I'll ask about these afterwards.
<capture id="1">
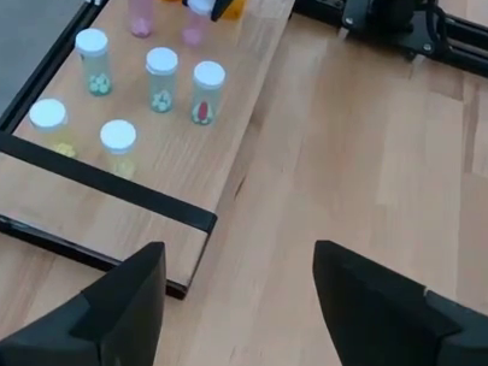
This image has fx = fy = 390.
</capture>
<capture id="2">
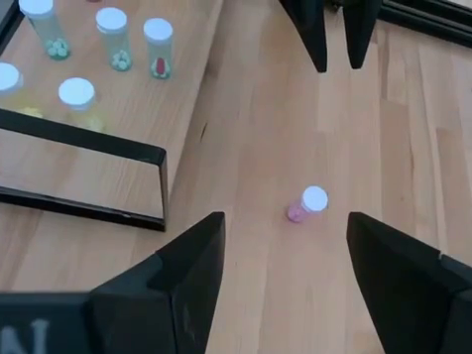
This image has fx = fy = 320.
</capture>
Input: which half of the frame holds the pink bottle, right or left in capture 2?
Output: right
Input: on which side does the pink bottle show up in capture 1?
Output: left
